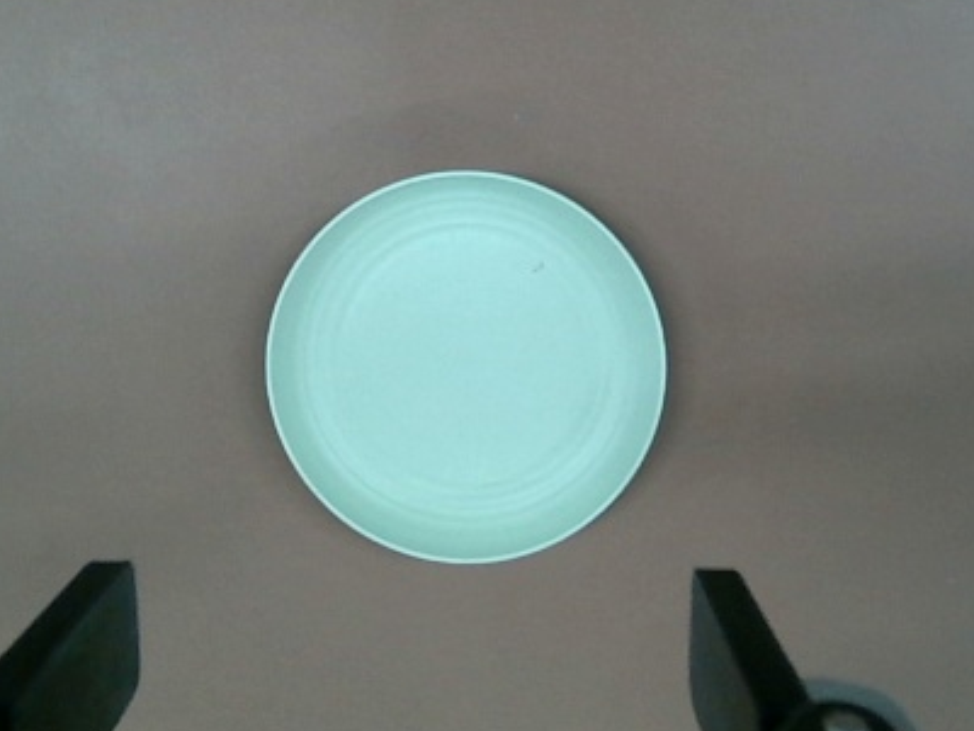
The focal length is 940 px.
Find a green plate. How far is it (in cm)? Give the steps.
Pixel: (469, 355)
Edges: (268, 367), (664, 367)
Apparent size = 664 − 268 = 396 px
True size ≈ 22.9 cm
Depth = focal length × true size ÷ apparent size = 940 × 22.9 ÷ 396 = 54.4 cm
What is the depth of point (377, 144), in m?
0.550
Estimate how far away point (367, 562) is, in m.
0.577
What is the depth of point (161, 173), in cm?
55.7
